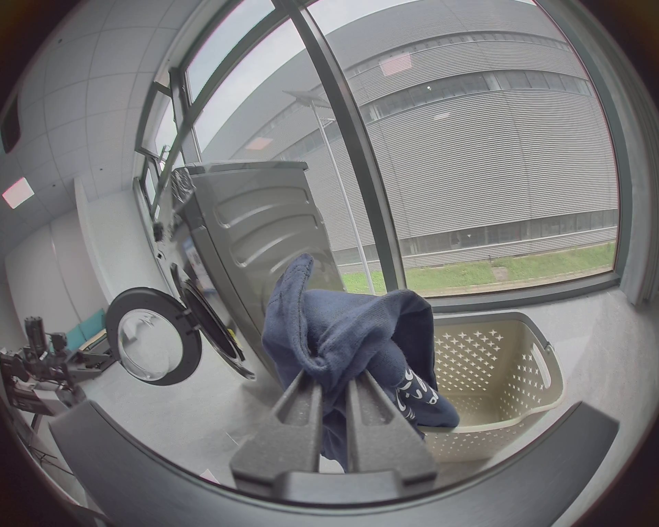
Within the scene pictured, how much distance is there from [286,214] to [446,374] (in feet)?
2.162

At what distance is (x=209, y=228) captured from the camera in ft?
0.924

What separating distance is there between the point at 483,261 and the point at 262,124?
1492mm

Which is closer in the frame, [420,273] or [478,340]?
[478,340]

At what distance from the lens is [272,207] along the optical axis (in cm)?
40.9

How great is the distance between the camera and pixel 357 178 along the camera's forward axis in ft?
2.304

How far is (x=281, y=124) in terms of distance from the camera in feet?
2.852

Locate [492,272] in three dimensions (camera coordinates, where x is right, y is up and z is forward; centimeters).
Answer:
(80.0, -4.6, 69.3)

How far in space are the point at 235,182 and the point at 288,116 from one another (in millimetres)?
841

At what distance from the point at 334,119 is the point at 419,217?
0.612m

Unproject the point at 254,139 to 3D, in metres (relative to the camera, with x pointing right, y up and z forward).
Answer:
(-0.515, 0.837, 1.006)

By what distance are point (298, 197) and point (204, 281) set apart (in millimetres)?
331

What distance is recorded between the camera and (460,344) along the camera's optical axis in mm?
375

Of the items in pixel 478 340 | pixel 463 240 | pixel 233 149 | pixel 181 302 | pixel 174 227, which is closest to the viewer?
pixel 174 227

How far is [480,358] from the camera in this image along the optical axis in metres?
0.359

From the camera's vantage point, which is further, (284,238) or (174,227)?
(284,238)

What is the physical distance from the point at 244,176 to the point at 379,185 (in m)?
0.565

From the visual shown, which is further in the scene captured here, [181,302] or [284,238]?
[181,302]

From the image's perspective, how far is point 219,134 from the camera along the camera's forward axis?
114.4 centimetres

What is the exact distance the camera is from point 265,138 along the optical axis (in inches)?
37.89

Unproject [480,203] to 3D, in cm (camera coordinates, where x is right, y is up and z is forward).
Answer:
(63.9, 25.6, 60.2)

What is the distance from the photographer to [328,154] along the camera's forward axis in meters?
0.809

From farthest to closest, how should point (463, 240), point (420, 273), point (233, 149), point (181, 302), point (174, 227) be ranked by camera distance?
point (233, 149) → point (420, 273) → point (463, 240) → point (181, 302) → point (174, 227)
